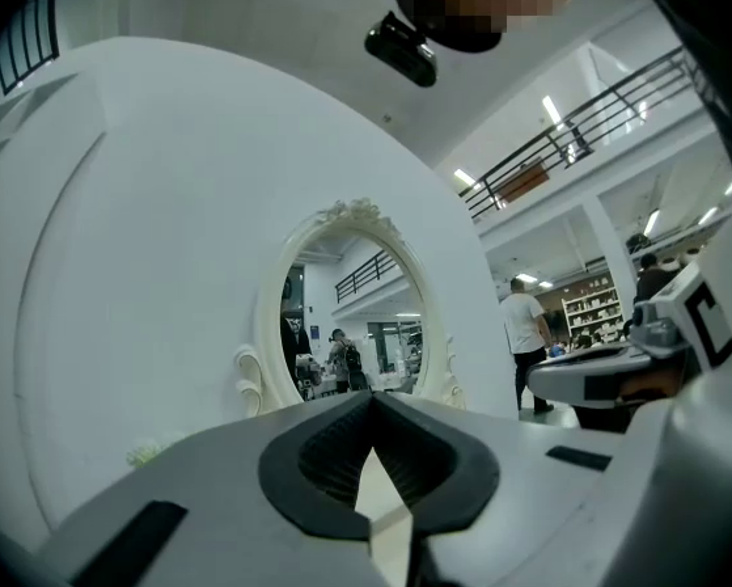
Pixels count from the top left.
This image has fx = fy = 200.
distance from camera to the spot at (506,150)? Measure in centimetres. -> Close to 336.8 cm.
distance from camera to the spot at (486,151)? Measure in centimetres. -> Close to 352.1 cm.
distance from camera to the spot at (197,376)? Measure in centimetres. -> Close to 29.4 cm.
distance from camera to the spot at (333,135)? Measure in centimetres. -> Close to 70.4 cm.
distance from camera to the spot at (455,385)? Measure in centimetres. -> Close to 57.1 cm.
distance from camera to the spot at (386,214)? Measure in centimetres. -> Close to 68.4 cm.
